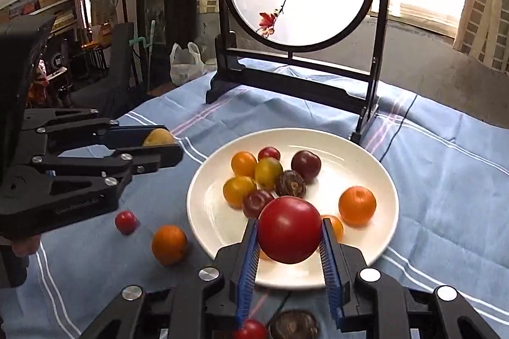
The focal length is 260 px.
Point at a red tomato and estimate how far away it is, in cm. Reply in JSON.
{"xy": [289, 224], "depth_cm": 10.6}
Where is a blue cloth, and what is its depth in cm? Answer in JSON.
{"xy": [481, 226], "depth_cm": 29.0}
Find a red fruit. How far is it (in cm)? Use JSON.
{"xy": [126, 222], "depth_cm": 27.1}
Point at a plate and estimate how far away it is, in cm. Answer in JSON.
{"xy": [217, 226], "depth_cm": 29.1}
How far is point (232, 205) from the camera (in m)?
0.31
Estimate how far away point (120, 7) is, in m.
1.59
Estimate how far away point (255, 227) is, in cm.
11.2
